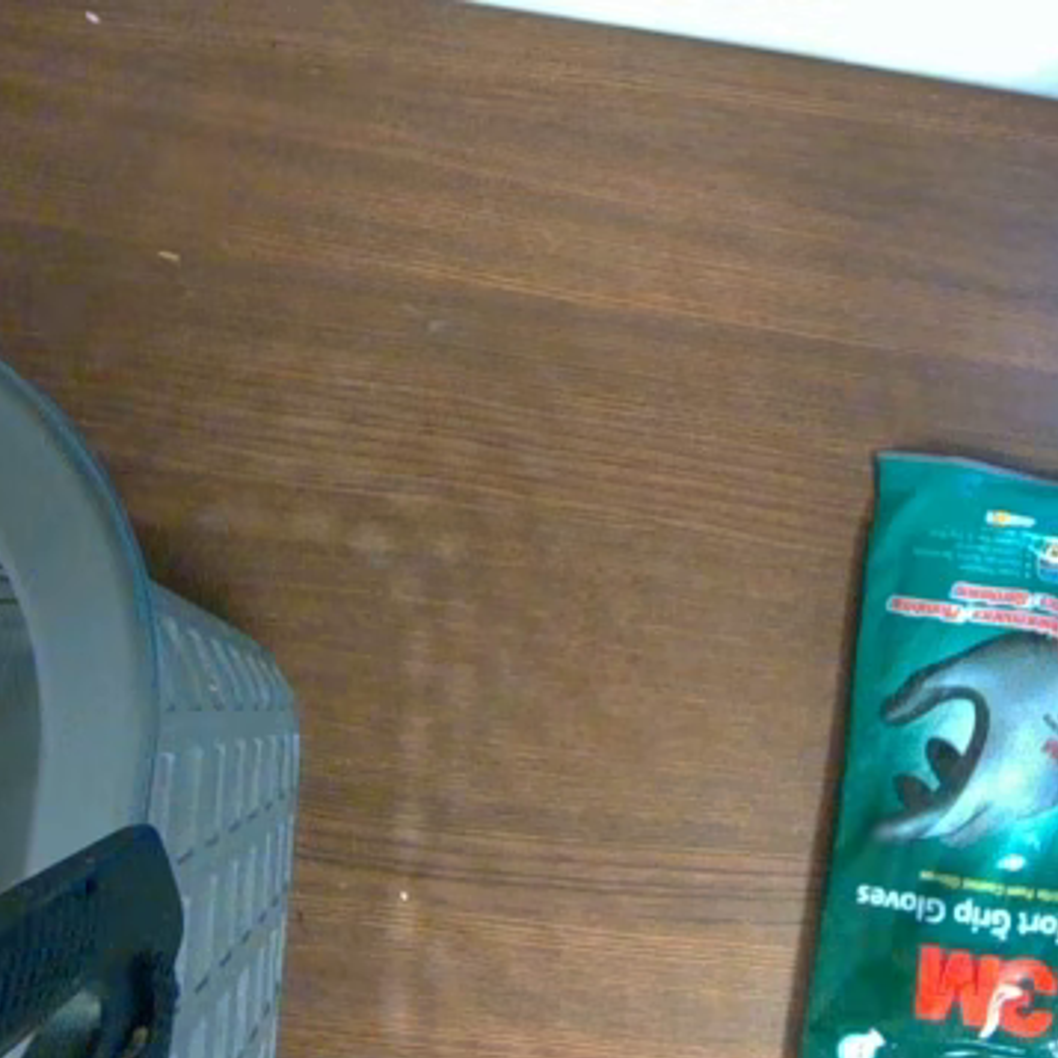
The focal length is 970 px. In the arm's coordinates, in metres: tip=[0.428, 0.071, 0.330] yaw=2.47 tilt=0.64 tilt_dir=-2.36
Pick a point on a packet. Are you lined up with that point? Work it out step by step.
Packet: pixel (973, 973)
Spot straight below the gripper: (590, 747)
Error right in the image ≈ 0.162 m
Error up in the image ≈ -0.092 m
Image right, in the arm's axes = (cos(yaw), sin(yaw)) = (cos(2.47), sin(2.47)) = (-0.783, 0.622)
Image up, in the arm's axes = (-sin(yaw), cos(yaw)) = (-0.622, -0.783)
Move = error right × image right + error up × image up = 0.162 × (-0.783, 0.622) + (-0.092) × (-0.622, -0.783) = (-0.070, 0.173) m
New position = tip + move = (0.428, 0.071) + (-0.070, 0.173) = (0.358, 0.244) m
Distance to move = √((-0.070)² + 0.173²) = 0.187 m
Lined up (within 0.02 m)? 0.187 ≥ 0.02, so no
